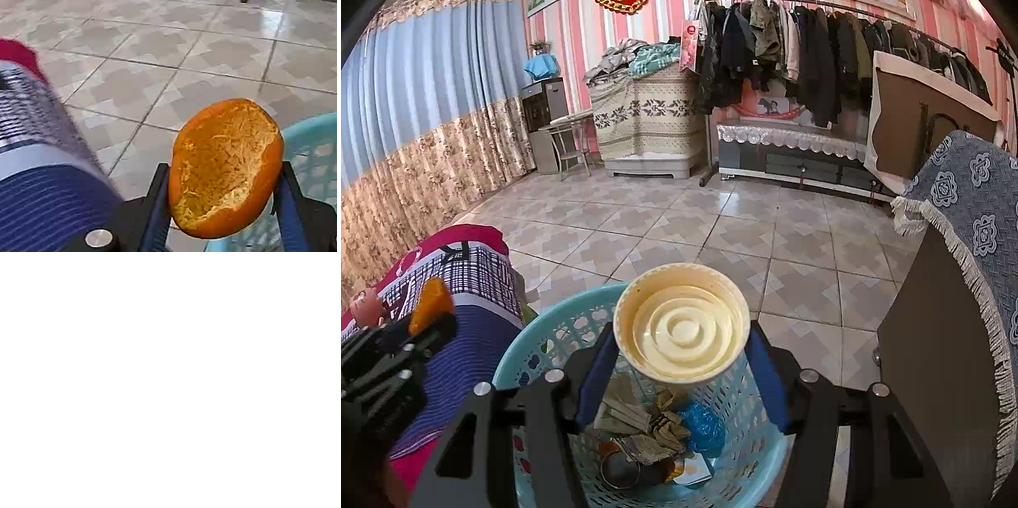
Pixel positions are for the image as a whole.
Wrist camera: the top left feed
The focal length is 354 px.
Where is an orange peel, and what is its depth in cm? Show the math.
Pixel: (223, 168)
Edges: (170, 164), (281, 174)
Size in the image = √((281 − 170)² + (174 − 164)²) = 111 px
Real size ≈ 3.4 cm
Distance from the camera = focal length × real size ÷ size in the image = 354 × 3.4 ÷ 111 = 10.8 cm
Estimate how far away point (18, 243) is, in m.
0.17
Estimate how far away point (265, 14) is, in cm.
165.4
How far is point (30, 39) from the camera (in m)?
1.48
